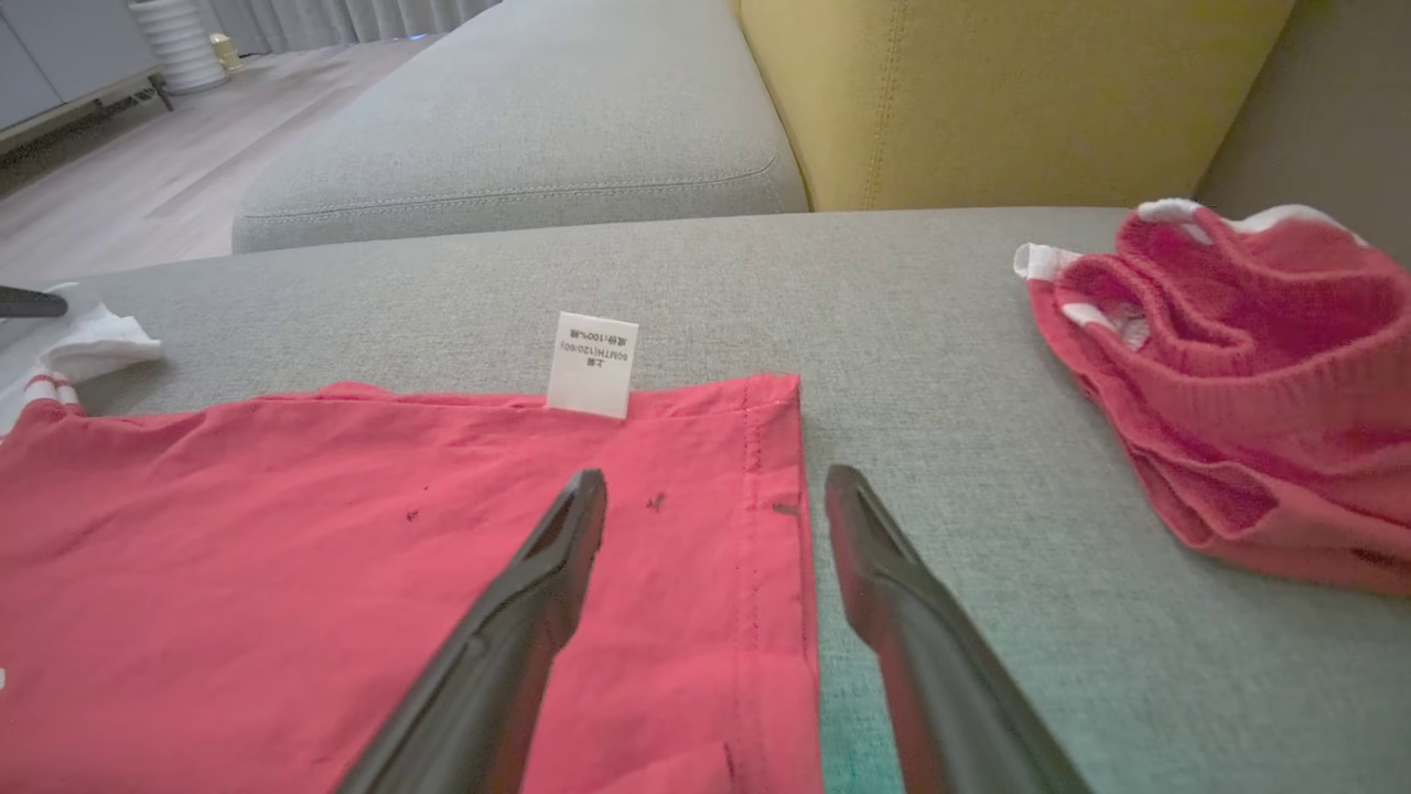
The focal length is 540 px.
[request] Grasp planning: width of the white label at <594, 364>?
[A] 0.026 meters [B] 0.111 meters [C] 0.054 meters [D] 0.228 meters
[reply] A
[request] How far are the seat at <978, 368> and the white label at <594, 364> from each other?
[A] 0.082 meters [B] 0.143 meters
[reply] B
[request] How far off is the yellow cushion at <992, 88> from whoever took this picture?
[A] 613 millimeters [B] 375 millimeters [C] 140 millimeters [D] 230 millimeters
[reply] B
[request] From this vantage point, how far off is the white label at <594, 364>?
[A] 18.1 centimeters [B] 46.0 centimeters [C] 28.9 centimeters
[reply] A
